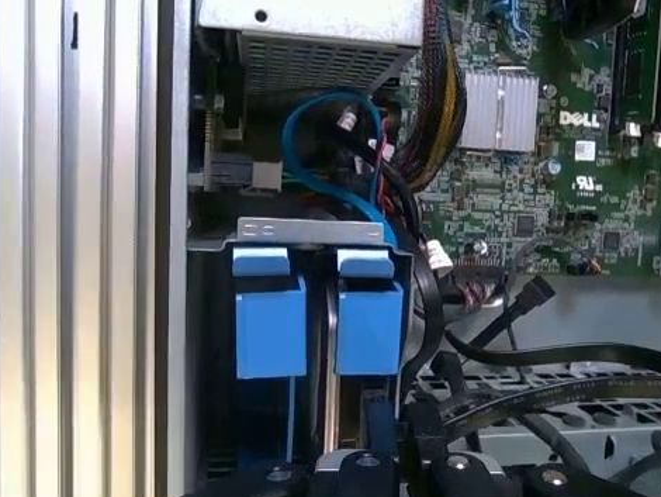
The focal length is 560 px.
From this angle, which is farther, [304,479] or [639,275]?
[639,275]

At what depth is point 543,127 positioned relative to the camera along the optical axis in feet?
1.03

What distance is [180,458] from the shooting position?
0.508 ft

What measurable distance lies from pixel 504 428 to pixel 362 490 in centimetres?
17.0

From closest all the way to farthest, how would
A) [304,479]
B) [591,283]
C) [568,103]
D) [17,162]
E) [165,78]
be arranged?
[304,479]
[165,78]
[17,162]
[568,103]
[591,283]

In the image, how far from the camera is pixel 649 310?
352 millimetres

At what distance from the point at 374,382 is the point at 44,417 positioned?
0.721 ft

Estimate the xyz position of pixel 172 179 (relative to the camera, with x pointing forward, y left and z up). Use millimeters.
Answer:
(147, 41, 18)

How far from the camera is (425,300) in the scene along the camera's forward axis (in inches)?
8.25

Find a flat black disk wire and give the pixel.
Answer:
[566, 389]

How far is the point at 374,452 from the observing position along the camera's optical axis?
0.400 ft

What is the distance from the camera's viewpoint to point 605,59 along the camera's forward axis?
0.32 metres

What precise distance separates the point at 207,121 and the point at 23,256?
185 millimetres

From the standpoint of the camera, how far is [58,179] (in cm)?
30.0

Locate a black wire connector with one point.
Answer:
[418,417]

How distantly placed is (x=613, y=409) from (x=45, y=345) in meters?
0.30

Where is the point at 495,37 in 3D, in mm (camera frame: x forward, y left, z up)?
(307, -92, 118)

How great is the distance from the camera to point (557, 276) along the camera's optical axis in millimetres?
340

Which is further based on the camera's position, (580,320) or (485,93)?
(580,320)
